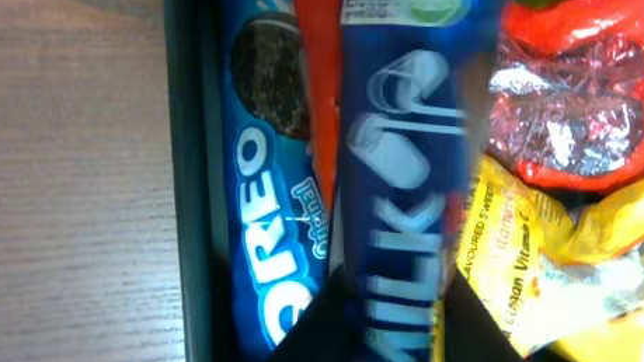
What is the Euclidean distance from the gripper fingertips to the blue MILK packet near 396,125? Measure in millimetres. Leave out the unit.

44

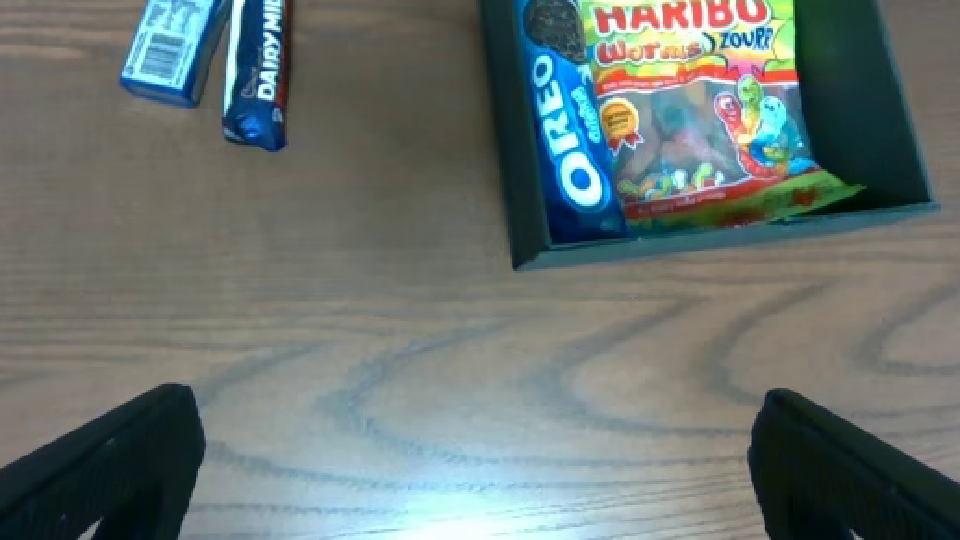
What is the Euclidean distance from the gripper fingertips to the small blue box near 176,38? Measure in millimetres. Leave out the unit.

320

